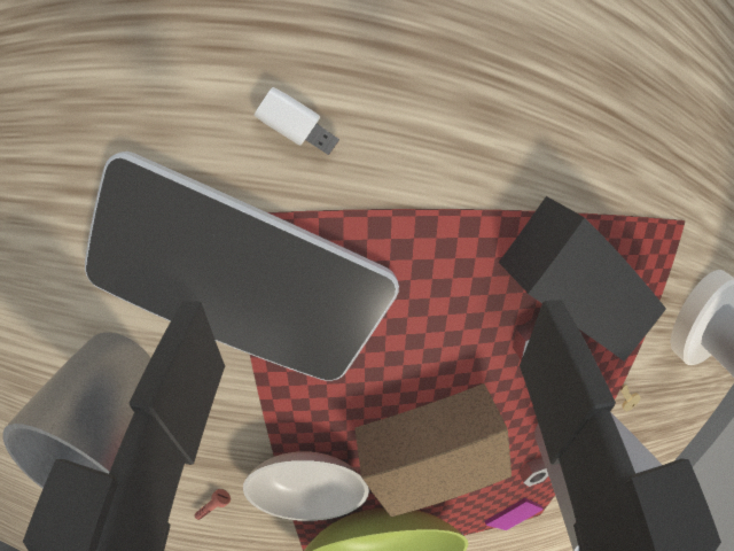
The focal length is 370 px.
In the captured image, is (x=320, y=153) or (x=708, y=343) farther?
(x=708, y=343)

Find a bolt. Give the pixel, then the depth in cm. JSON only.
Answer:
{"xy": [218, 499], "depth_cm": 24.9}

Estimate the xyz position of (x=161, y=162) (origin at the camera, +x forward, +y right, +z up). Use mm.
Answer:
(148, -94, 51)

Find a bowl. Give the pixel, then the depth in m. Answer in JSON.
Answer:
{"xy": [305, 487], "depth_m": 0.259}

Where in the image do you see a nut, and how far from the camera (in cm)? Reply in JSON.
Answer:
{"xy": [533, 470], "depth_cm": 28.2}

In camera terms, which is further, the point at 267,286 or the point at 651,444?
the point at 651,444

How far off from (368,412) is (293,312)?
0.09m

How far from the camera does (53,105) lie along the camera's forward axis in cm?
12.4

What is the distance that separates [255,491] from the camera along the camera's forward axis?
23.6cm

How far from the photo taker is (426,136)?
0.16m

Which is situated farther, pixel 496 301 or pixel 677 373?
pixel 677 373

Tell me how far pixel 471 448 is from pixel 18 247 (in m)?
0.29

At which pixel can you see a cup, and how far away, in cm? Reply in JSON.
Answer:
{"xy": [79, 409], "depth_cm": 12.5}

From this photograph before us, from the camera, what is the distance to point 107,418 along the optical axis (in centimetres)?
13.4

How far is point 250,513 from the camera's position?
28.4 centimetres

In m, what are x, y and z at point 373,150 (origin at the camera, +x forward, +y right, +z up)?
(0.159, 0.003, 0.055)

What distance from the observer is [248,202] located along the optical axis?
162mm

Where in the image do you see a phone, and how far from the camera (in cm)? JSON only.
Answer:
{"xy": [233, 269], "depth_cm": 16.6}

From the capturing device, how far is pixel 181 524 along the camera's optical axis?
29.2 cm

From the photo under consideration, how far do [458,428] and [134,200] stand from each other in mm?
213

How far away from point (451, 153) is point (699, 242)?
224 millimetres

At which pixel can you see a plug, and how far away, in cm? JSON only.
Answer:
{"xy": [294, 121], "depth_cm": 13.9}

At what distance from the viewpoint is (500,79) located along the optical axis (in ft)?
0.49
